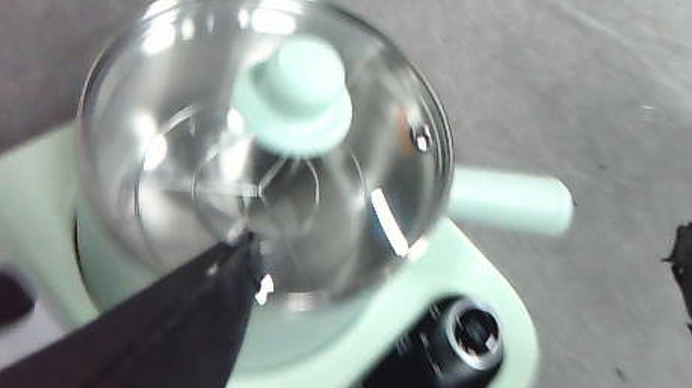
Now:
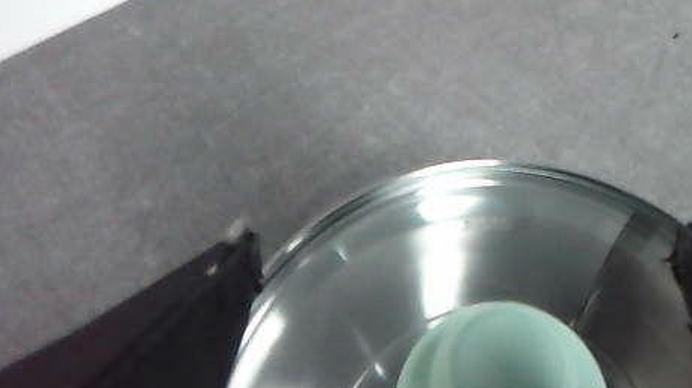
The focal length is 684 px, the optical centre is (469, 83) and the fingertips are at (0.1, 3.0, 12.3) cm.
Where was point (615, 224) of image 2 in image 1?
[373, 49]
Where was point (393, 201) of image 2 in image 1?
[233, 1]
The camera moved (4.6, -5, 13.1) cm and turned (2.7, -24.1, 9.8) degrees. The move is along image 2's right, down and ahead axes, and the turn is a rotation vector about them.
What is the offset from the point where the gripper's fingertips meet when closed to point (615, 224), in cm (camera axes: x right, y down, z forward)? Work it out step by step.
Match in image 1: (373, 49)
Lens distortion: small
Corrected for the turn = (373, 49) rotated by (-2.7, 24.1, -9.8) degrees = (663, 73)
Parallax in y = 73 - 224 = -151 px
Pixels from centre = 73 - 83 = -10 px
Depth = (focal length · move down - pixels from centre · move ahead) / parallax = (684 · (-5) - (-10) · 13.1) / (-151) = (-3420 - (-131)) / (-151) = -3289 / (-151) = 21.8 cm
Right of the camera = (x - centre x) · depth / focal length = (615 - 469) · 21.8 / 684 = 4.7 cm
Down from the camera = (y - centre y) · depth / focal length = (224 - 83) · 21.8 / 684 = 4.5 cm
From the fingertips = (right, down, depth) - fingertips = (4.7, 4.5, 21.8) - (0.1, 3.0, 12.3) = (4.6, 1.5, 9.5) cm
Between the fingers? no
